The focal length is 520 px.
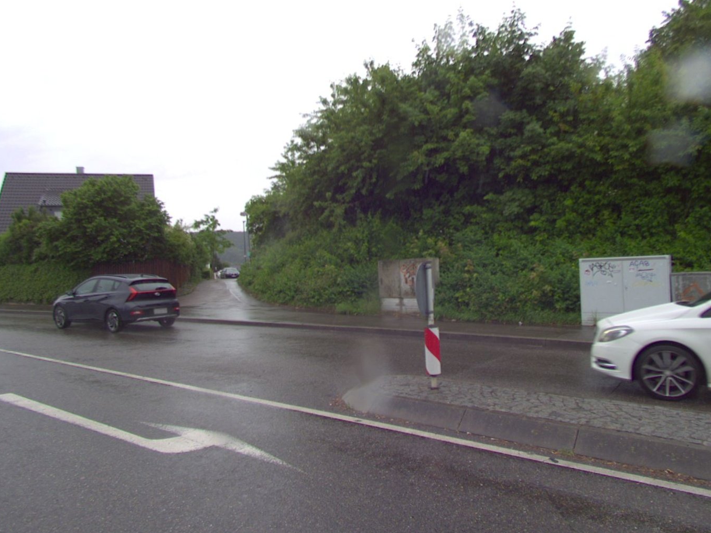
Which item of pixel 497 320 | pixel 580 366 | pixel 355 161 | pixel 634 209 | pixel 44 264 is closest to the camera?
pixel 580 366

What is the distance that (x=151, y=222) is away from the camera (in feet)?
73.2

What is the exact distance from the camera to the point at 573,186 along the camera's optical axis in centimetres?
1505

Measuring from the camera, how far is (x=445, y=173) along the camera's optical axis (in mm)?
19834

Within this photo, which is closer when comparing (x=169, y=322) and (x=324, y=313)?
(x=169, y=322)

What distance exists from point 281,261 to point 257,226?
40.6 ft

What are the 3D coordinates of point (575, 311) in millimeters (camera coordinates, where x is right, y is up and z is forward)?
(5309, -1041, 12632)

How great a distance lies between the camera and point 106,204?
22.2 m

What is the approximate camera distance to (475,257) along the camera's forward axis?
47.4 feet

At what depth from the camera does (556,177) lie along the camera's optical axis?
15.8m

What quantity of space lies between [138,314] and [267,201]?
2047cm

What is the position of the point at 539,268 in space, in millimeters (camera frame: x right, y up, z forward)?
(4679, -53, 13322)

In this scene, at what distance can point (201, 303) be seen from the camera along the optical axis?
13.5 meters

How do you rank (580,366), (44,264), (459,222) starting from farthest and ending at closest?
1. (44,264)
2. (459,222)
3. (580,366)

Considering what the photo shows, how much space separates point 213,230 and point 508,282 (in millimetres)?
37185

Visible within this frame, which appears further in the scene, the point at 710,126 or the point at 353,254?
the point at 353,254

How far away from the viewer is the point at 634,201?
14643 millimetres

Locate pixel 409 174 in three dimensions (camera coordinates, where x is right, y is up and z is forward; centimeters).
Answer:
(171, 285, 1662)

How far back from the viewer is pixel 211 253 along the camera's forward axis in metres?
48.5

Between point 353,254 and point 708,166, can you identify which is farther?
point 353,254

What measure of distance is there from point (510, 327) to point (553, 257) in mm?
2628

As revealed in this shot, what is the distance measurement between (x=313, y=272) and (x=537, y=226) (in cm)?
769

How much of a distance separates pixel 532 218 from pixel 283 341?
324 inches
